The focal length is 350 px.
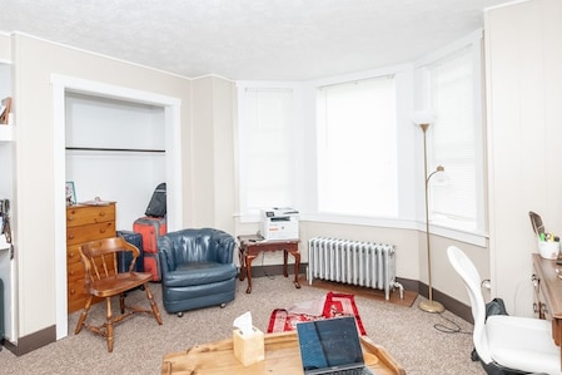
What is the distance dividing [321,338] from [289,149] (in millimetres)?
3258

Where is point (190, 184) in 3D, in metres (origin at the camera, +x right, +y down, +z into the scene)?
(-1.16, -0.04, 4.39)

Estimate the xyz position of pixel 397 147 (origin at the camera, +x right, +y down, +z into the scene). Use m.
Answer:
(1.34, -0.48, 4.19)

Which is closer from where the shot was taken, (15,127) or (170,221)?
(15,127)

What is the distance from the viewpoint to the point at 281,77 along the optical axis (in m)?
4.45

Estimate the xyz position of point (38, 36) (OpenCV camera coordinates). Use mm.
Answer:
(-2060, -1274, 2748)

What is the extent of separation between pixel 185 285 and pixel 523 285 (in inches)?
110

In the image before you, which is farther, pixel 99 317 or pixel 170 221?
pixel 170 221

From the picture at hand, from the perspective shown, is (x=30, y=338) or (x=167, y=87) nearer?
(x=30, y=338)

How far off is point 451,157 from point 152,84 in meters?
3.28

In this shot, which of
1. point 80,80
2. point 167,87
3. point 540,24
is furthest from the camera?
point 167,87

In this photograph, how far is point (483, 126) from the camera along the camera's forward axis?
318 cm

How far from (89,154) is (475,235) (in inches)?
170

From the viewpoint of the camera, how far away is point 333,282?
446cm

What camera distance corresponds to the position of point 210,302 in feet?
11.9

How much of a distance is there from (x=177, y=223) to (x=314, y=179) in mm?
1856

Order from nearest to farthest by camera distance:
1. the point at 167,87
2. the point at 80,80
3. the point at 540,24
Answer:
1. the point at 540,24
2. the point at 80,80
3. the point at 167,87

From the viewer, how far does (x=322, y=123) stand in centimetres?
467

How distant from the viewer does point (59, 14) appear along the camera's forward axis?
2370 millimetres

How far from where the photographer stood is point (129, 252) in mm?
4317

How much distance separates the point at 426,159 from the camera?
383 centimetres

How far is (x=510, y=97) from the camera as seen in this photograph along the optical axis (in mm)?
2666

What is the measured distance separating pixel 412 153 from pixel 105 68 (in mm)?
3426
